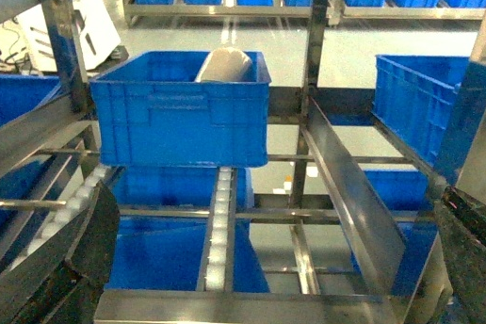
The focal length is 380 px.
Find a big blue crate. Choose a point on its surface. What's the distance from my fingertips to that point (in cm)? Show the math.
Where the fingertips would meet: at (281, 206), depth ≈ 10.0 cm
Big blue crate: at (160, 119), depth ≈ 66.8 cm
Ahead = object depth - fingertip depth = 66.8 - 10.0 = 56.8 cm
Right of the fingertips ≈ -16.3 cm
Down from the fingertips ≈ -2.6 cm
Straight-line distance = √(ahead² + right² + down²) = √(56.8² + (-16.3)² + (-2.6)²) = 59.1 cm
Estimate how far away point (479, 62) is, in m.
0.267
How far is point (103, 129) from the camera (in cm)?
68.2
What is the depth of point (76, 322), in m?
0.078
